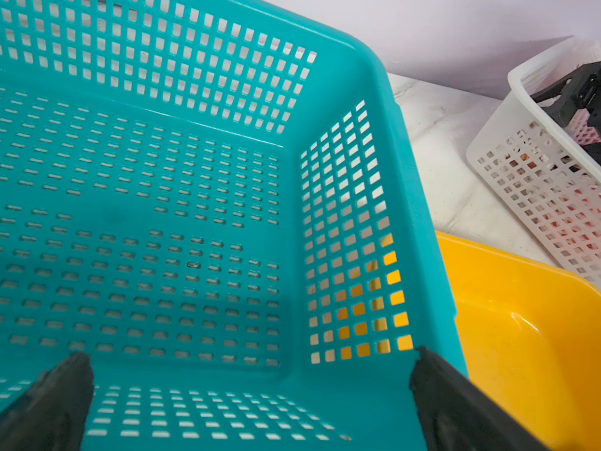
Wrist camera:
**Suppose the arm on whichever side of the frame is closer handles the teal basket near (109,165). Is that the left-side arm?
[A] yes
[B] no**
[A] yes

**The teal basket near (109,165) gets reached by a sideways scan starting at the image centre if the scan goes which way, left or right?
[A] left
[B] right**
[A] left

